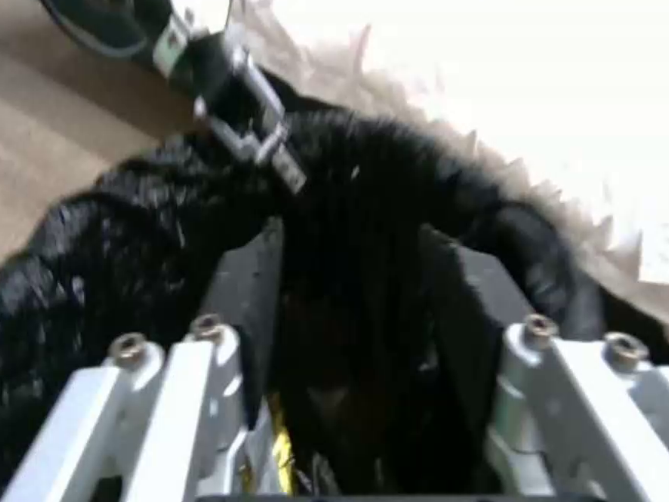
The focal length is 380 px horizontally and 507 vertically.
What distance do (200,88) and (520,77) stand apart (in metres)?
0.595

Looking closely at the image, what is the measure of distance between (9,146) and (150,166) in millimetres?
731

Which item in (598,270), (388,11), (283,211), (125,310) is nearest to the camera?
(125,310)

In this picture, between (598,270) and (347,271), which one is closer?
(347,271)

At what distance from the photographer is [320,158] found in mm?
279

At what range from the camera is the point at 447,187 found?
0.782ft

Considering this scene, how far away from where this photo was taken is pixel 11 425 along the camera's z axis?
0.163 m

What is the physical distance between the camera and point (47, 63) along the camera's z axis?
92.1 centimetres

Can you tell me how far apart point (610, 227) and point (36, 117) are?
120.0 cm

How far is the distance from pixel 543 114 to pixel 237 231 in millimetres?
604

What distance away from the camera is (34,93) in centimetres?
84.4

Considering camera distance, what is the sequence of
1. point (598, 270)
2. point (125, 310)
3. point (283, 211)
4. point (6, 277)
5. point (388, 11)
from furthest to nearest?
point (598, 270) > point (388, 11) > point (283, 211) > point (125, 310) > point (6, 277)

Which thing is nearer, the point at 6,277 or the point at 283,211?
the point at 6,277

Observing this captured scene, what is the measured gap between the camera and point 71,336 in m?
0.203

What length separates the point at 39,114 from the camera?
81.2 cm

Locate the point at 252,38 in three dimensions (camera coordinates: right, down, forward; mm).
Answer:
(-141, -273, 638)

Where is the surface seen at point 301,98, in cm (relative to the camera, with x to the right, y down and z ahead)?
(-6.2, -20.7, 67.7)

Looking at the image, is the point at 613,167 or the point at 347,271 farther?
the point at 613,167

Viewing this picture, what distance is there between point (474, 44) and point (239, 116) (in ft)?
1.693

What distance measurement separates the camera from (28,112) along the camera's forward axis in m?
0.802

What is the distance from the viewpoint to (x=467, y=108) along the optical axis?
2.138ft

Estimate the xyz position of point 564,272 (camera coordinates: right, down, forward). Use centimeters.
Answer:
(9.6, 0.7, 16.0)

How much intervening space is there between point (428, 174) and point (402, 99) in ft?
1.442
